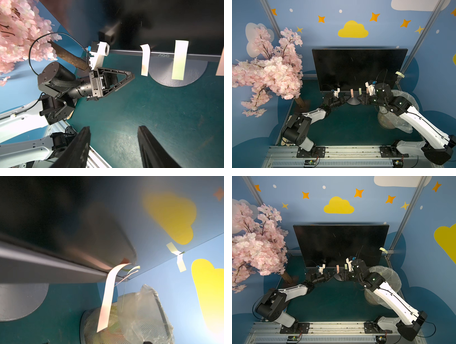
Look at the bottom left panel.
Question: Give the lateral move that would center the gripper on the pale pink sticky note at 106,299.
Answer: Right by 0.3 in.

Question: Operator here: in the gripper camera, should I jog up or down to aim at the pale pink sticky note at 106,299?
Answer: Up.

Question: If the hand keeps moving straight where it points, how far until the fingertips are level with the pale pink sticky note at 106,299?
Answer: ~1.1 in.

